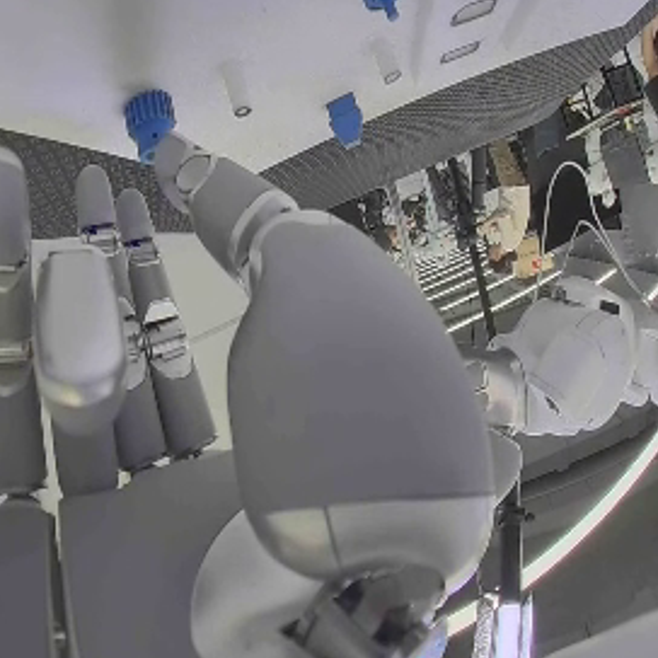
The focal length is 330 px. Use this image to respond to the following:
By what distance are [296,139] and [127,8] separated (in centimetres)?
17.1

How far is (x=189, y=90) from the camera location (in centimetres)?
11.8

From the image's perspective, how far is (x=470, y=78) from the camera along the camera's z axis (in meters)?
0.230

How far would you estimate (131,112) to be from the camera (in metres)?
0.103

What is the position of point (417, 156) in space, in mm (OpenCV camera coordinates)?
(136, -190, 446)

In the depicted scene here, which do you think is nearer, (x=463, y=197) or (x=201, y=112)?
(x=201, y=112)

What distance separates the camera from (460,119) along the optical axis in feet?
1.121

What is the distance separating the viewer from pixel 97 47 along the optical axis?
0.069 meters

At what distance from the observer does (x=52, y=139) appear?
3.85 inches

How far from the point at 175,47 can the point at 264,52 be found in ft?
0.134

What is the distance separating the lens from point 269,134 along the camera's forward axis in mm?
201

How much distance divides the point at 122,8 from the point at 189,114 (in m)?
0.077

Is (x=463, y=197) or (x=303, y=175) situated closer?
(x=303, y=175)

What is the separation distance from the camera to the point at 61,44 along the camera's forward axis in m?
0.059

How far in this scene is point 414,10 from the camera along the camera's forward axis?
0.122 meters

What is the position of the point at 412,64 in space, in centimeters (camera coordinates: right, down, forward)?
(5.7, -12.0, 16.9)

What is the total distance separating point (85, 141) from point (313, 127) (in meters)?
0.155

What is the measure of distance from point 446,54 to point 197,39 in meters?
0.140

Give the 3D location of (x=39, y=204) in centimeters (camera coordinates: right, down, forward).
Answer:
(-18.3, -6.1, 14.6)

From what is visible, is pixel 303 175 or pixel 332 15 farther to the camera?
pixel 303 175

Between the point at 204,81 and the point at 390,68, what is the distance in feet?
0.296

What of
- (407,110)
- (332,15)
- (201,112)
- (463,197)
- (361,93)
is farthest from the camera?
(463,197)

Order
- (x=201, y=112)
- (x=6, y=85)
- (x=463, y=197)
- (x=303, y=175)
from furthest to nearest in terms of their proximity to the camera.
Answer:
(x=463, y=197) → (x=303, y=175) → (x=201, y=112) → (x=6, y=85)
